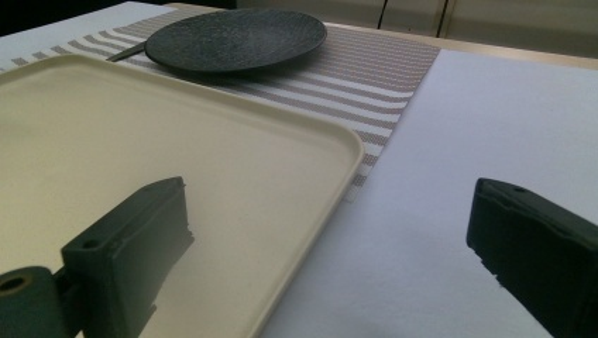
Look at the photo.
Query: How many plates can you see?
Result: One plate.
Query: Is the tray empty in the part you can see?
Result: Yes, nothing is lying on the visible part of the tray.
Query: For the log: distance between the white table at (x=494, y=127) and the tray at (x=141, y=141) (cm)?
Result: roughly 27.6 cm
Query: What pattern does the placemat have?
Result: The placemat has light and grey-brown stripes.
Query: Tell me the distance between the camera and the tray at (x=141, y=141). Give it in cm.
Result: roughly 23.3 cm
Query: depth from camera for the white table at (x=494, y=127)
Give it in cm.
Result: roughly 24.2 cm
